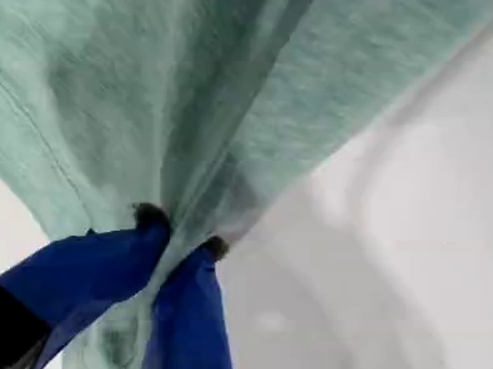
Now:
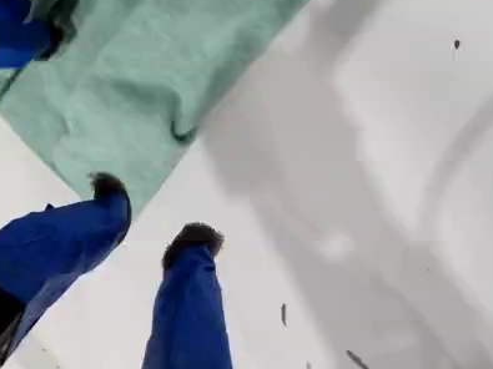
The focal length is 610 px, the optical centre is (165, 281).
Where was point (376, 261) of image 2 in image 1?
[357, 336]
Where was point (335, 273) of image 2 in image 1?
[295, 336]
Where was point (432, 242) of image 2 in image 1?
[443, 334]
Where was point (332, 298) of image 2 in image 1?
[285, 361]
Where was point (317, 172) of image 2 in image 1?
[299, 211]
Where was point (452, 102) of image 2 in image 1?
out of view
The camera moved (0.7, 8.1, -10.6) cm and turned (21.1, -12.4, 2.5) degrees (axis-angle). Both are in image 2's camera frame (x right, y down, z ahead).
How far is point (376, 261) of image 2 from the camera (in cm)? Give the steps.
Same point in image 1: (357, 336)
Lens distortion: small
Without the rotation = (357, 336) rotated by (-21.1, 12.4, -2.5) degrees = (559, 589)
Parallax in y = 589 − 261 = 328 px
Pixels from centre = 589 − 281 = 308 px
Depth = (focal length × move down − pixels from centre × move ahead) ÷ parallax = (610 × 8.1 − 308 × (-10.6)) ÷ 328 = (4941 − (-3264.8)) ÷ 328 = 8205.8 ÷ 328 = 25.0 cm
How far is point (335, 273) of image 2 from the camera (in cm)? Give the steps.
Same point in image 1: (295, 336)
Lens distortion: small
Without the rotation = (295, 336) rotated by (-21.1, 12.4, -2.5) degrees = (476, 587)
Parallax in y = 587 − 273 = 314 px
Pixels from centre = 587 − 281 = 306 px
Depth = (focal length × move down − pixels from centre × move ahead) ÷ parallax = (610 × 8.1 − 306 × (-10.6)) ÷ 314 = (4941 − (-3243.6)) ÷ 314 = 8184.6 ÷ 314 = 26.1 cm
